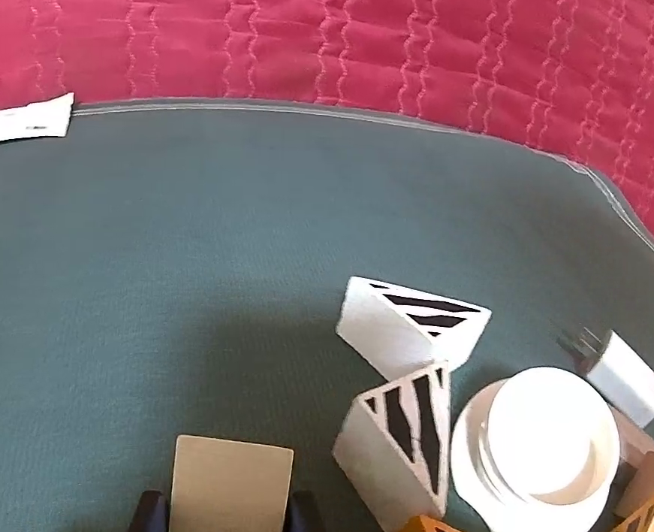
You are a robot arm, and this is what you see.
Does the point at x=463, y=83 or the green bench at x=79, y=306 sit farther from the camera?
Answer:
point at x=463, y=83
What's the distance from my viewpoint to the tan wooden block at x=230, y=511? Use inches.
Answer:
3.9
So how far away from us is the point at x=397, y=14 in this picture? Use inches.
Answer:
18.6
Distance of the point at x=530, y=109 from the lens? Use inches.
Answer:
22.4
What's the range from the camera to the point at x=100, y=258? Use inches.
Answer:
8.2
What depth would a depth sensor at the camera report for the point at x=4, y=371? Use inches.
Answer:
5.6
